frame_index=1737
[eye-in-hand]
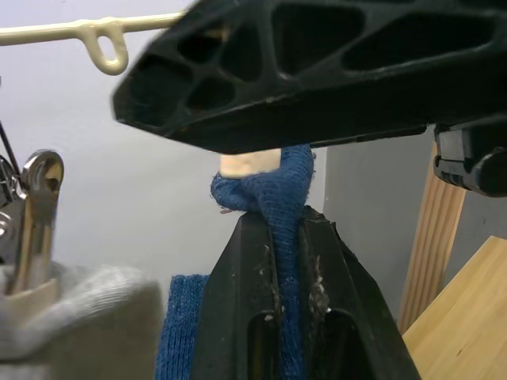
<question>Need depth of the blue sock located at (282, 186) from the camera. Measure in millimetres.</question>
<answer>83 mm</answer>
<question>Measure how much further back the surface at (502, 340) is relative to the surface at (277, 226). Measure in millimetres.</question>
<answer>219 mm</answer>
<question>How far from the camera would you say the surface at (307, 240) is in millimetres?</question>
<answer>73 mm</answer>
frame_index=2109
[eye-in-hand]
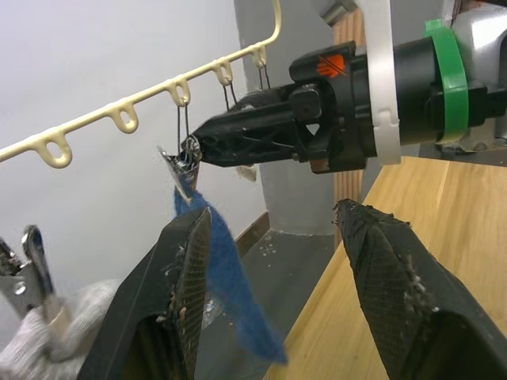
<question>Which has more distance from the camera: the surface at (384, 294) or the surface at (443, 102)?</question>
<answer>the surface at (443, 102)</answer>
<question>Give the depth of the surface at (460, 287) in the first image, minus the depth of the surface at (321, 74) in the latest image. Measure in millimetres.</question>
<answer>235 mm</answer>
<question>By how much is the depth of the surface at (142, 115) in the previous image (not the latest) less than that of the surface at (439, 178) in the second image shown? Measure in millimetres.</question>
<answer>402 mm</answer>
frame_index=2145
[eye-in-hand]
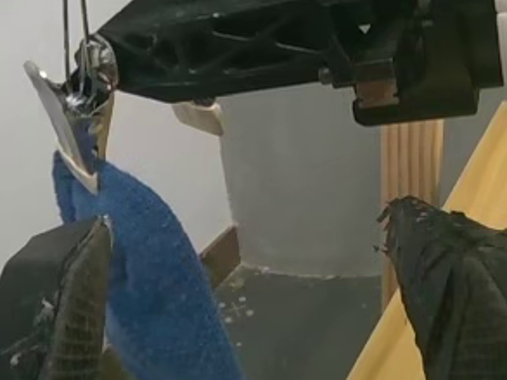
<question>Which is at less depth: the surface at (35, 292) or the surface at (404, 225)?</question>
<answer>the surface at (35, 292)</answer>
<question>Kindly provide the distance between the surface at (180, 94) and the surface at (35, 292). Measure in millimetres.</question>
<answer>101 mm</answer>
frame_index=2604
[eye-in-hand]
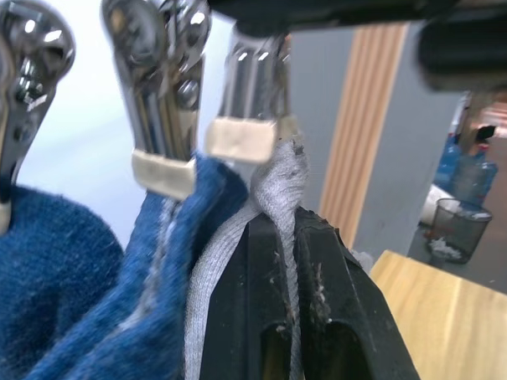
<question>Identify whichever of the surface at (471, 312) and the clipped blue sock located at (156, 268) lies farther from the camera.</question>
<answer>the surface at (471, 312)</answer>
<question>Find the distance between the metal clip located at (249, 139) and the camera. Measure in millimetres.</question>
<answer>84 mm</answer>
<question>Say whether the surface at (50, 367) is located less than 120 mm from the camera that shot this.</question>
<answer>yes</answer>
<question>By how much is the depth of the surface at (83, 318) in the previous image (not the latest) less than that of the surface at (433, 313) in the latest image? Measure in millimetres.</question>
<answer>261 mm</answer>
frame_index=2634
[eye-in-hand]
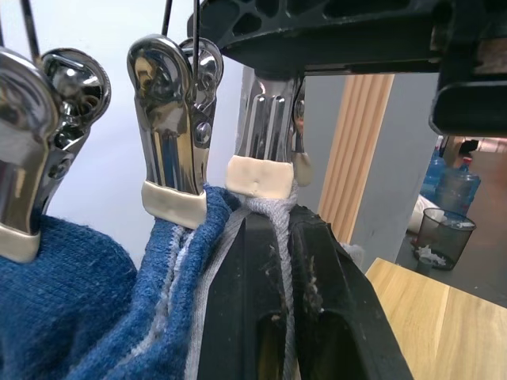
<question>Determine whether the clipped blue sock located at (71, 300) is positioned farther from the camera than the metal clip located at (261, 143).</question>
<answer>no</answer>
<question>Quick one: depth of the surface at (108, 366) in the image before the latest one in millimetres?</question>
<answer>64 mm</answer>
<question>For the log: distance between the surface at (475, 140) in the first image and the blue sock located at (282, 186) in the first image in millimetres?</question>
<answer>64 mm</answer>
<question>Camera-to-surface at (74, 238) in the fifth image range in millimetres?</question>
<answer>78 mm</answer>
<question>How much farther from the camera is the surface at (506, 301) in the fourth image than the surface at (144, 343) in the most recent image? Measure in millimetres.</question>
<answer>286 mm</answer>
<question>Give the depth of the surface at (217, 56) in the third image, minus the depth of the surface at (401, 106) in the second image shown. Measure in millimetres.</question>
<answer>28 mm</answer>
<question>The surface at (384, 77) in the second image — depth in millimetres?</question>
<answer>124 mm</answer>
